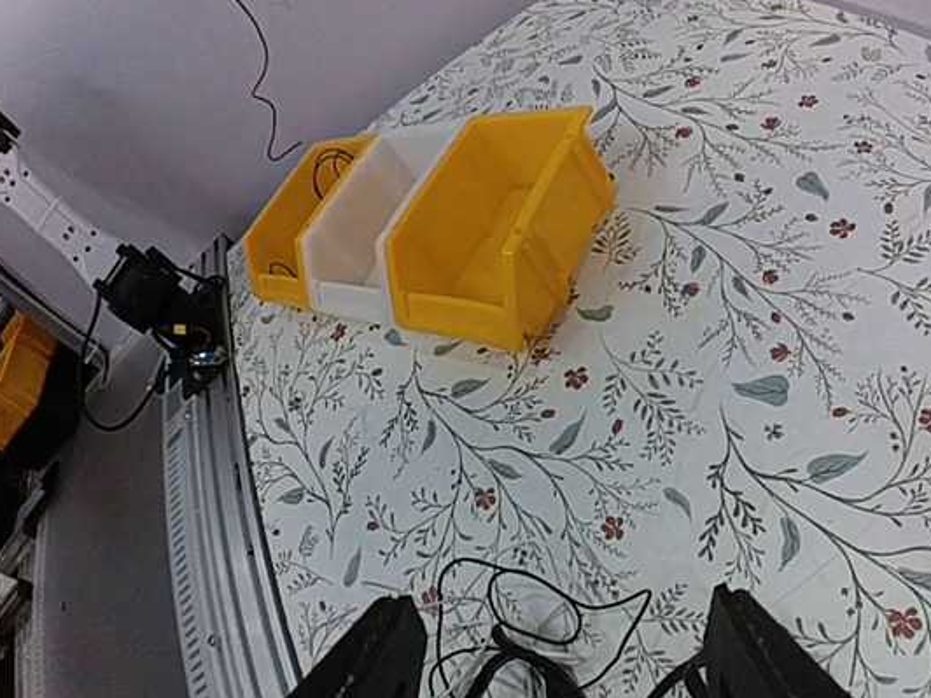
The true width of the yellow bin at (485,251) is 134 mm.
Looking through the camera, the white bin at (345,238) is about 521 mm away.
